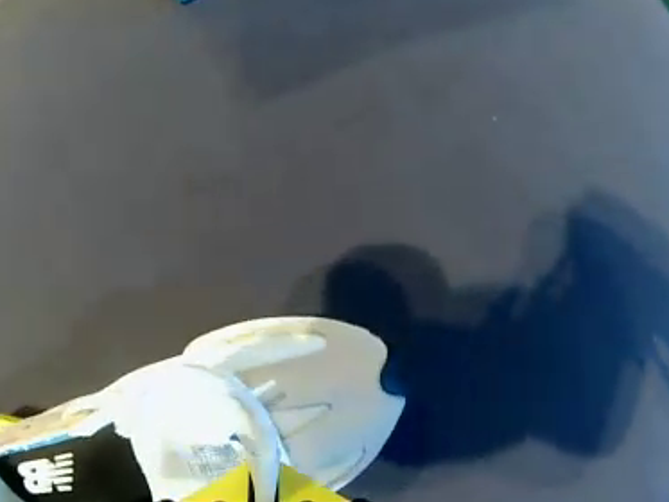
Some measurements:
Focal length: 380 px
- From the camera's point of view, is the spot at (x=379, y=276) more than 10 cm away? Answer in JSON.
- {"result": true}
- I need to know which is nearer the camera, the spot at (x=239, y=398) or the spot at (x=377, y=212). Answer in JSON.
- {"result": "spot at (x=239, y=398)"}
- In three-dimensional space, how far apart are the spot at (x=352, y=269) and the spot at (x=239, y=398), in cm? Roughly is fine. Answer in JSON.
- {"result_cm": 12}
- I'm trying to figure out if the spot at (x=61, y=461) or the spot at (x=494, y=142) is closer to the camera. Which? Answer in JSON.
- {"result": "spot at (x=61, y=461)"}
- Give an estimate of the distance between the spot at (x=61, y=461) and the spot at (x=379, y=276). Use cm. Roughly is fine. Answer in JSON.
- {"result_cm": 23}
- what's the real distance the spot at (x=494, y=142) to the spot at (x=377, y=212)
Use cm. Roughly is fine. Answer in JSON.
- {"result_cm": 10}
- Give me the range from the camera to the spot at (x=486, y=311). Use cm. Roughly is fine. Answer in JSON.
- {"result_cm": 22}
